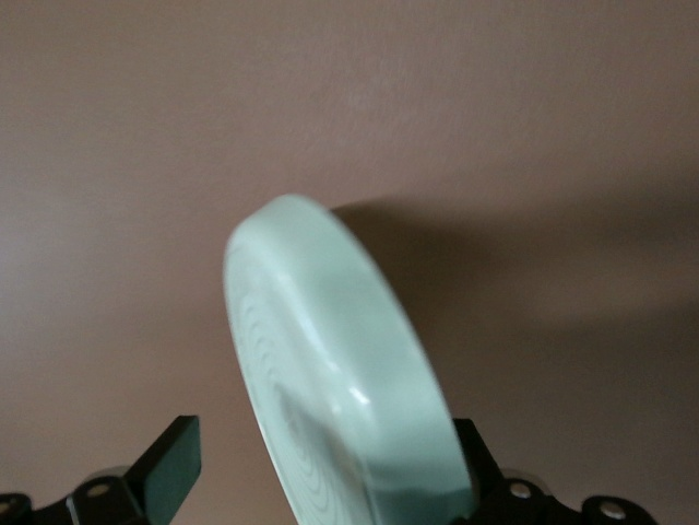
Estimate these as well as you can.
How far does the green plate near x=327, y=327 lie from the point of view of this shot, in cm? Tell me briefly.
Looks like 10.9 centimetres.
What left/right and up/down correction puts the green plate near x=327, y=327 dead ahead of the jaws, in cm? Tell me briefly.
I'd say 0.4 centimetres right and 5.1 centimetres up.
